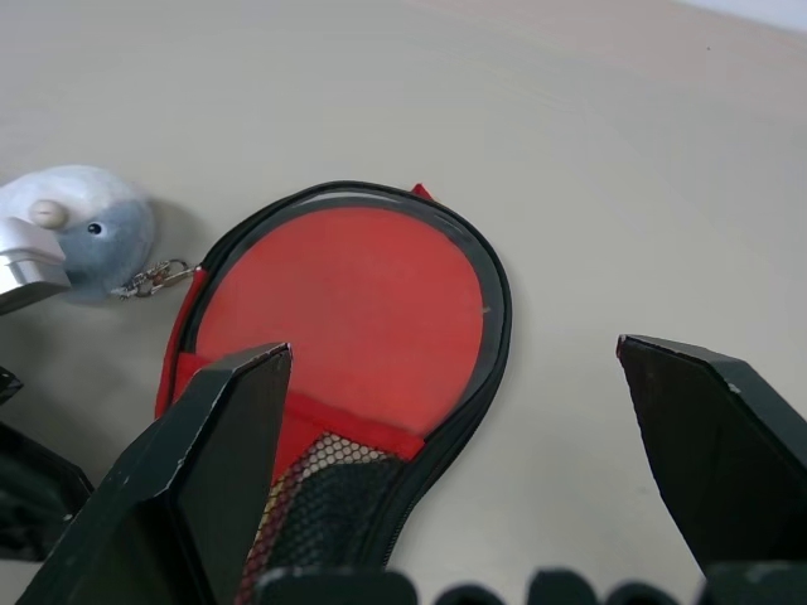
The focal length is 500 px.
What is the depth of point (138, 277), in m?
0.279
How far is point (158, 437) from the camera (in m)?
0.064
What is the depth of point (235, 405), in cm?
7.3
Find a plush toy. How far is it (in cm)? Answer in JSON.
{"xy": [98, 217], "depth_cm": 26.6}
